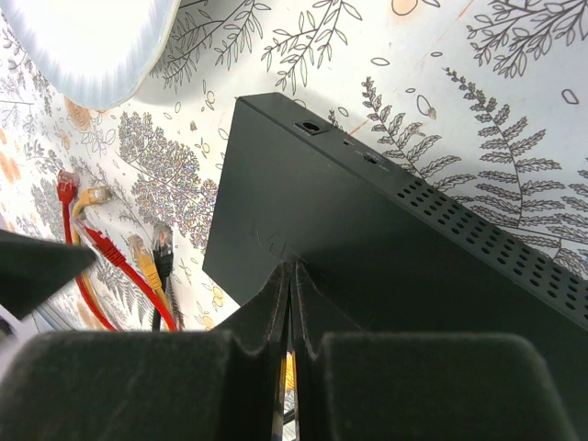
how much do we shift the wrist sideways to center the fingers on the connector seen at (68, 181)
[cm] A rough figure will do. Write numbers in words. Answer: twenty-one centimetres left
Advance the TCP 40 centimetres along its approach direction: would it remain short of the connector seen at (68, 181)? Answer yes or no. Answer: no
